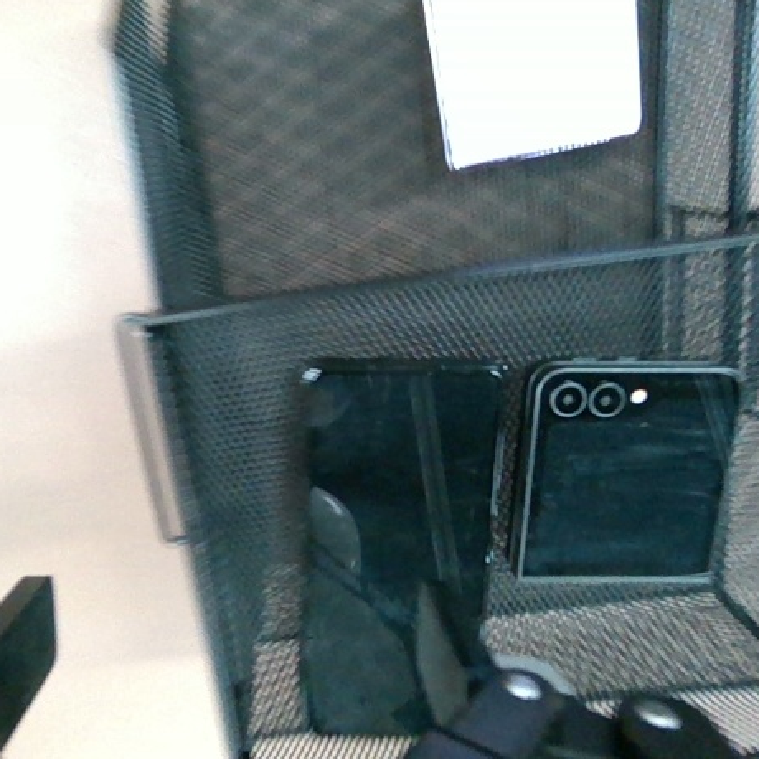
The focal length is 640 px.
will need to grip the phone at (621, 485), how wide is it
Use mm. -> 71 mm
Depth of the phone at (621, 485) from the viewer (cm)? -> 22.6 cm
